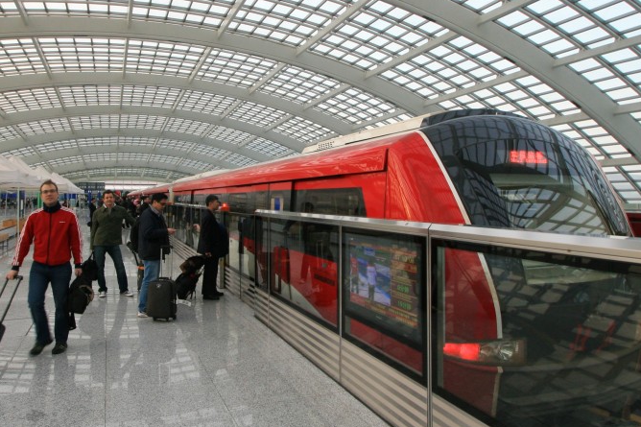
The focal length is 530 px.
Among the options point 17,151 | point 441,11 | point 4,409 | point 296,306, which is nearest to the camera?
point 4,409

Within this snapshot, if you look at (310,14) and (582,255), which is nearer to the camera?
(582,255)

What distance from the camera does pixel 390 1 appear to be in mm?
23664

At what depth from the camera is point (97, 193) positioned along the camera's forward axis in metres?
64.3

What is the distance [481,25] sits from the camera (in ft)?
84.6

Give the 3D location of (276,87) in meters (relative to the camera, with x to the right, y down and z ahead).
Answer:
(-3.56, -10.14, 41.60)

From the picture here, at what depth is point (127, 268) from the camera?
39.7 ft

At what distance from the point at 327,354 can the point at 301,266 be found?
123cm

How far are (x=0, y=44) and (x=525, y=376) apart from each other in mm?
37329

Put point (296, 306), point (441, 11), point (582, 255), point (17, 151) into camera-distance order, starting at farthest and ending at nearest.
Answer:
point (17, 151) → point (441, 11) → point (296, 306) → point (582, 255)

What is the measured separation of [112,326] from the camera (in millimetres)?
6588

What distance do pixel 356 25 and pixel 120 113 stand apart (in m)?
29.3

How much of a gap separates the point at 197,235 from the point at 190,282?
428 cm

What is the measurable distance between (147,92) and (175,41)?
17.5 meters

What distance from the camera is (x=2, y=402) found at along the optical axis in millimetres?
4009

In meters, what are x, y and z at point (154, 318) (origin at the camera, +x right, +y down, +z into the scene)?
(-2.18, 1.36, 6.85)

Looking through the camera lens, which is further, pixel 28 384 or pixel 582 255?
pixel 28 384

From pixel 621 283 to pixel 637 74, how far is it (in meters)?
30.9

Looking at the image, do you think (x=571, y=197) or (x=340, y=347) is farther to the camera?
(x=571, y=197)

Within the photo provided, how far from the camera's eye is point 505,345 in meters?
2.81

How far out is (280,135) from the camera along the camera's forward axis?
55452 millimetres

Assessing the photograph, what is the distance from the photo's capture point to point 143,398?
4.17 m

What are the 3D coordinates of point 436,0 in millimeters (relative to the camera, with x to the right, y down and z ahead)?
(5437, -10105, 24687)
